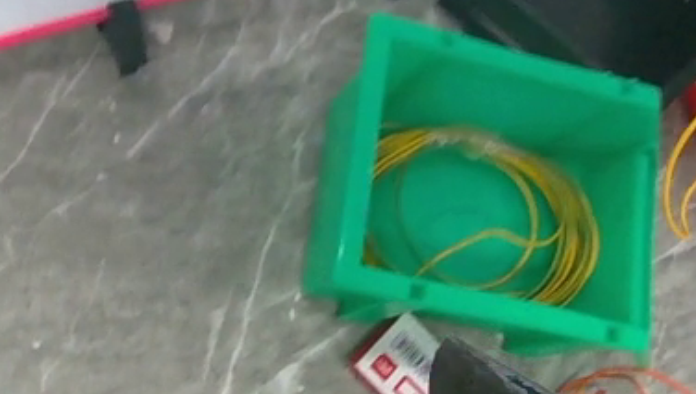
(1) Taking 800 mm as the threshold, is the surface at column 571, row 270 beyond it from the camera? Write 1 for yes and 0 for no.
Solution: 0
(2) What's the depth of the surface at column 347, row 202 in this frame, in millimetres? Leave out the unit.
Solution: 321
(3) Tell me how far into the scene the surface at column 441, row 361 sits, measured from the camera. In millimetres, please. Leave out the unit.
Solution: 144
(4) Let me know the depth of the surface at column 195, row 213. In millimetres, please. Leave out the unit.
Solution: 380
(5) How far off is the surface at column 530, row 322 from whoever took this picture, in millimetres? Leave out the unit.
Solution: 334
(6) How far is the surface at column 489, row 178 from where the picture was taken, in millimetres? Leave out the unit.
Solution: 434
